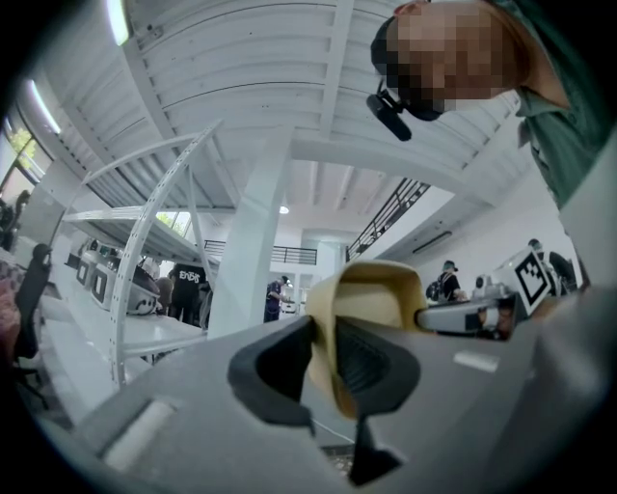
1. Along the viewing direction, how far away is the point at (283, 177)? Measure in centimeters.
about 109.8 cm
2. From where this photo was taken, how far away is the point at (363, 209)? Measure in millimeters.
about 7488 mm
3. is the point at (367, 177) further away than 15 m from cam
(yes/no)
no
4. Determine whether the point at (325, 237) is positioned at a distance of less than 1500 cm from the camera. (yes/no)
yes
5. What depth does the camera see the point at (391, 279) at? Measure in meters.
about 0.157 m
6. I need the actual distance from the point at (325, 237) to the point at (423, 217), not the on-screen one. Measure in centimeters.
about 520.7 cm
